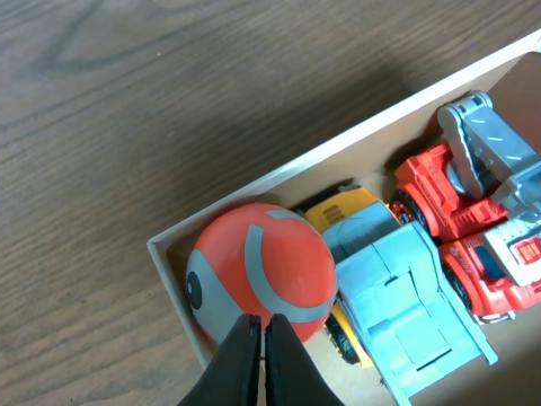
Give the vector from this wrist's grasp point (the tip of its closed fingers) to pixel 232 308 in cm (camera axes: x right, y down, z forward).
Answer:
(-0.8, 0.0, 2.2)

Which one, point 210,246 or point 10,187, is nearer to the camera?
point 210,246

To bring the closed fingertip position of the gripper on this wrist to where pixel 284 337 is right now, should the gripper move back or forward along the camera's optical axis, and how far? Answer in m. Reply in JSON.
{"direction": "back", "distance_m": 0.017}

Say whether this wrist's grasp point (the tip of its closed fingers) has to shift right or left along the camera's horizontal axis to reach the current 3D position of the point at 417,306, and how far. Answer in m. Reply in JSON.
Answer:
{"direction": "right", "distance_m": 0.067}

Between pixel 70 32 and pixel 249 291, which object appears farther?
pixel 70 32

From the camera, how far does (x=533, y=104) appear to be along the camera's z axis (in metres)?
0.174

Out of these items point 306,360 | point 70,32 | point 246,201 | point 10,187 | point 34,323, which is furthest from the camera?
point 70,32

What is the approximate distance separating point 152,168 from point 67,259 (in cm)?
8.5

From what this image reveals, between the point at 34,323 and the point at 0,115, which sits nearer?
the point at 34,323

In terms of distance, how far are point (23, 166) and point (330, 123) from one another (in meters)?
0.226

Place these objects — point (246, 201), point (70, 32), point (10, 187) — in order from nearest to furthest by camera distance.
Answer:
point (246, 201) < point (10, 187) < point (70, 32)

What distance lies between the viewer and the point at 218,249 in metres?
0.125

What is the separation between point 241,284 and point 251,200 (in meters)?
0.047

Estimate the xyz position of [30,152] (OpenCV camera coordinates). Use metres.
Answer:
(-0.178, -0.037, 0.264)

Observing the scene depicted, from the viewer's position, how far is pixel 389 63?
0.871 ft

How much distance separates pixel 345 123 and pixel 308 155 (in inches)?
4.62

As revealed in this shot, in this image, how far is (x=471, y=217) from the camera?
6.99 inches

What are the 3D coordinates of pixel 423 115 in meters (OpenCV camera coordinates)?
(0.071, -0.041, 0.173)

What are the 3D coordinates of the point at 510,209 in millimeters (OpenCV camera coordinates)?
(103, 3, 160)

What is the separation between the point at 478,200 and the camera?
181 mm

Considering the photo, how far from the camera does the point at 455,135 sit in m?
0.174

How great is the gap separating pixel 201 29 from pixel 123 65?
0.066 m

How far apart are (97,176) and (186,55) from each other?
0.368ft

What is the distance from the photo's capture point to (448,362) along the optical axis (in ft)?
0.517

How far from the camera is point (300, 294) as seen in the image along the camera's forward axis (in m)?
0.117

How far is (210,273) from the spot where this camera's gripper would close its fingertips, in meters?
0.034

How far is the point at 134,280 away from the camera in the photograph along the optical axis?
0.238m
